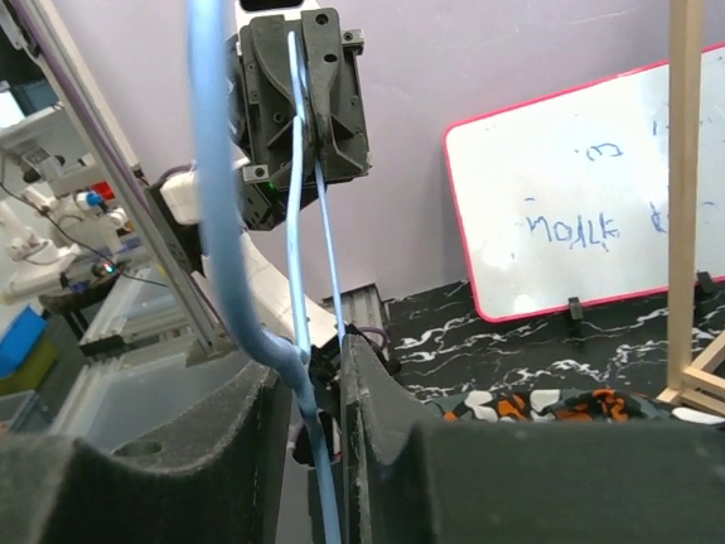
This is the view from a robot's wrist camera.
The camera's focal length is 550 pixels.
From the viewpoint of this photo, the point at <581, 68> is 31.4 in away.
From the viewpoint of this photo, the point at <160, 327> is 40.7 in away.
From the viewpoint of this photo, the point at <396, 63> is 30.8 in away.
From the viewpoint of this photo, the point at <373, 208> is 35.1 in away.
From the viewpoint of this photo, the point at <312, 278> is 37.7 in away.
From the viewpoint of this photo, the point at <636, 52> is 31.2 in away.
